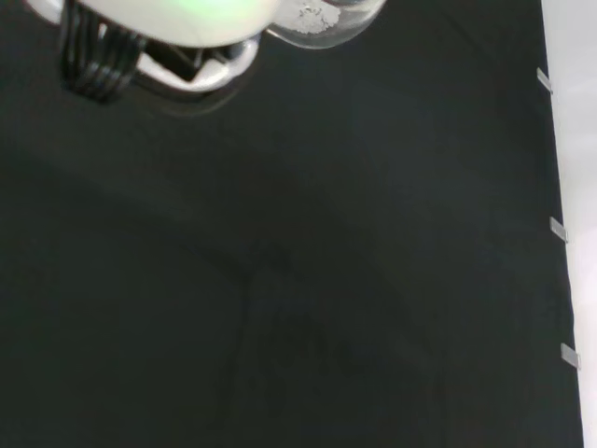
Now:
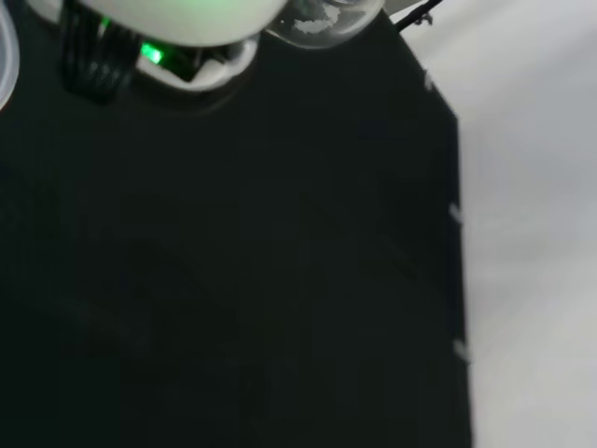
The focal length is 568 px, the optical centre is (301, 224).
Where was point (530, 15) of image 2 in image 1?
out of view
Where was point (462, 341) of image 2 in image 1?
[558, 219]
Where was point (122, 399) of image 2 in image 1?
[224, 289]
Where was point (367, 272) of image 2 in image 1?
[455, 149]
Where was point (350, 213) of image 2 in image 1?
[433, 85]
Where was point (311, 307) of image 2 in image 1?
[400, 189]
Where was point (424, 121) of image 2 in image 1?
out of view
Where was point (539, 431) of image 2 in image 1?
out of view
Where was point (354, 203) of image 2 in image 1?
[437, 73]
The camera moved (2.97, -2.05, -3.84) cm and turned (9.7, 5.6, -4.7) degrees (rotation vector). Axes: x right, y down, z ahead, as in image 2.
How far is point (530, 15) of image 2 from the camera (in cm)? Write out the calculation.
Same point in image 1: out of view, so can't triangulate
Depth ≈ 114.6 cm
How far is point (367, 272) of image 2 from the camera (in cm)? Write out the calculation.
Same point in image 1: (455, 149)
Lens distortion: small
Corrected for the turn = (455, 149) rotated by (-9.7, -5.6, 4.7) degrees = (397, 256)
Shift in x = 397 - 367 = 30 px
Pixels from centre = 397 - 301 = 96 px
Depth = (focal length × move right - pixels from centre × move ahead) / shift = (568 × 2.97 - 96 × (-3.84)) / 30 = (1686.96 - (-368.64)) / 30 = 2055.6 / 30 = 68.5 cm
